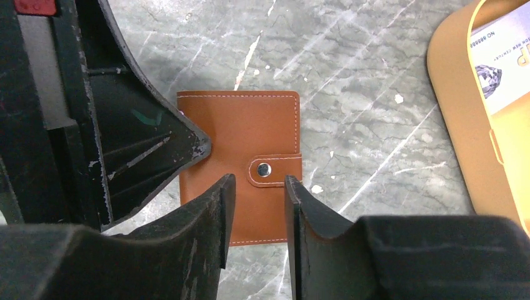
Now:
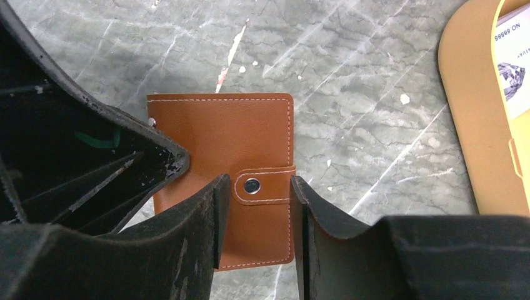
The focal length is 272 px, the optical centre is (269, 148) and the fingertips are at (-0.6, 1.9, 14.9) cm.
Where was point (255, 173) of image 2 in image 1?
[267, 158]
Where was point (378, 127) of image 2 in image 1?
[375, 123]
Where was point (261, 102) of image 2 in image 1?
[272, 98]
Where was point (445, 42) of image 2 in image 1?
[431, 48]
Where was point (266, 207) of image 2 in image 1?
[276, 190]
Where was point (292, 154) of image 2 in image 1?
[298, 143]
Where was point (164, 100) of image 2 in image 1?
[191, 96]
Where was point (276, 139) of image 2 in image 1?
[285, 130]
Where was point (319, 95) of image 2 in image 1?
[322, 94]
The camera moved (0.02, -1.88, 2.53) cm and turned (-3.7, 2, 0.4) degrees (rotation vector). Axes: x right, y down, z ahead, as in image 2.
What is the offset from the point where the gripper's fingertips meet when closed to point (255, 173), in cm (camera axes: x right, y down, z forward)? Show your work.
Match in image 1: (267, 158)
Lens distortion: small
With the camera's turn undone = (267, 158) rotated by (3.7, -2, -0.4) degrees = (258, 140)
Disparity in y = 140 − 173 = -33 px
Pixels from centre = 140 − 148 = -8 px
Depth = (focal length × move down − pixels from centre × move ahead) ÷ disparity = (272 × (-1.88) − (-8) × 2.53) ÷ (-33) = (-511.36 − (-20.24)) ÷ (-33) = -491.12 ÷ (-33) = 14.9 cm
Right of the camera = (x − centre x) × depth ÷ focal length = (255 − 269) × 14.9 ÷ 272 = -0.8 cm
Down from the camera = (y − centre y) × depth ÷ focal length = (173 − 148) × 14.9 ÷ 272 = 1.4 cm
From the fingertips = (right, down, depth) − fingertips = (-0.8, 1.4, 14.9) − (-0.6, 1.9, 14.9) = (-0.2, -0.5, 0.0) cm
Would closing now pinch that exact spot? yes
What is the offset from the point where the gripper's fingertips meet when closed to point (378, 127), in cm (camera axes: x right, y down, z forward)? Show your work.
Match in image 1: (375, 123)
Lens distortion: small
With the camera's turn undone = (375, 123) rotated by (3.7, -2, -0.4) degrees = (365, 105)
Disparity in y = 105 − 127 = -22 px
Pixels from centre = 105 − 148 = -43 px
Depth = (focal length × move down − pixels from centre × move ahead) ÷ disparity = (272 × (-1.88) − (-43) × 2.53) ÷ (-22) = (-511.36 − (-108.79)) ÷ (-22) = -402.57 ÷ (-22) = 18.3 cm
Right of the camera = (x − centre x) × depth ÷ focal length = (378 − 269) × 18.3 ÷ 272 = 7.3 cm
Down from the camera = (y − centre y) × depth ÷ focal length = (127 − 148) × 18.3 ÷ 272 = -1.4 cm
From the fingertips = (right, down, depth) − fingertips = (7.3, -1.4, 18.3) − (-0.6, 1.9, 14.9) = (7.9, -3.3, 3.4) cm
Would closing now pinch that exact spot? no
